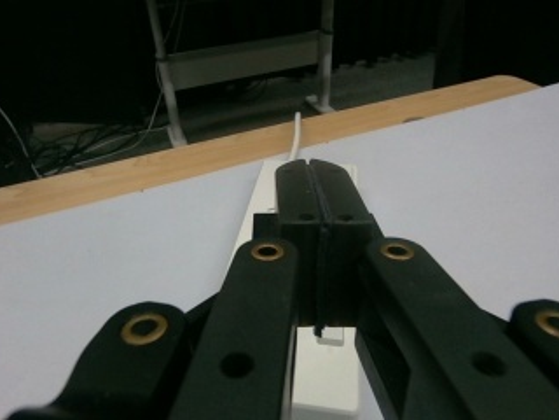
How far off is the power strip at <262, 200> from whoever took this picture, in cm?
The power strip at <262, 200> sits about 30.6 centimetres away.
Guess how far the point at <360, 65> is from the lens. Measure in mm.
Roughly 2528 millimetres from the viewpoint.
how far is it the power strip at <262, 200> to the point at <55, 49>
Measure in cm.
approx 180.7 centimetres
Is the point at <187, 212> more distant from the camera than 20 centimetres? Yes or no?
yes
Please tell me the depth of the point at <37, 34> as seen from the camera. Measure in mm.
About 1612 millimetres from the camera.
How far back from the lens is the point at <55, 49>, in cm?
Around 166.1 centimetres.
